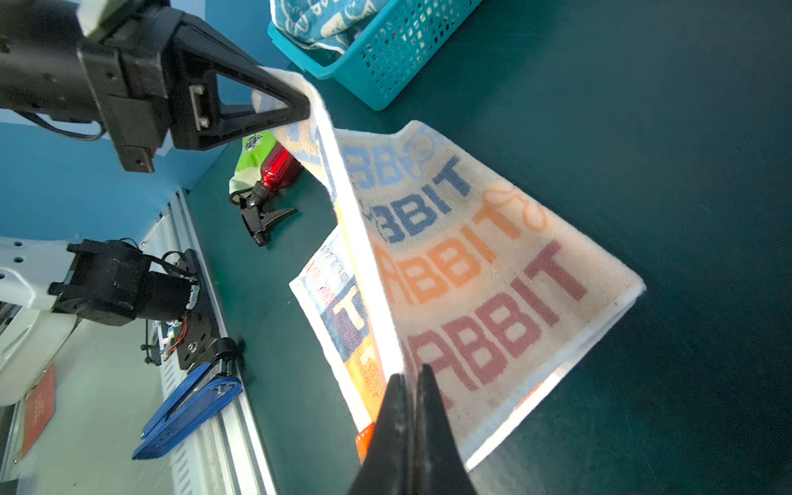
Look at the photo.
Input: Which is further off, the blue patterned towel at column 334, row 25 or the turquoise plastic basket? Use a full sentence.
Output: In this photo, of the blue patterned towel at column 334, row 25 and the turquoise plastic basket, the more distant one is the blue patterned towel.
